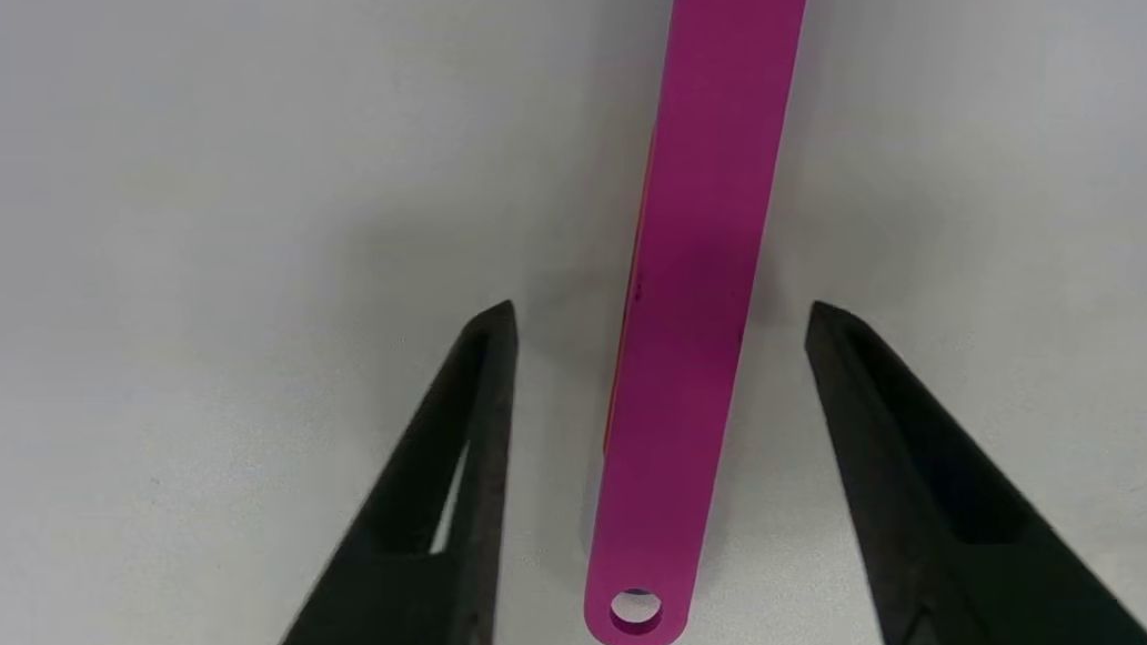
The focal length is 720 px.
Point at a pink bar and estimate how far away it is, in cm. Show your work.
Pixel: (735, 22)
Opposite edges: (628, 289), (746, 310)
Span in pixels = sqrt((746 - 628)^2 + (310 - 289)^2) = 120 px
True span: about 1.9 cm
Depth = focal length * true span / span in pixels = 720 * 1.9 / 120 = 11.4 cm
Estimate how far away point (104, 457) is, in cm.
13.9
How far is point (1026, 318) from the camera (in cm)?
13.3
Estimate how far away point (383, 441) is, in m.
0.138
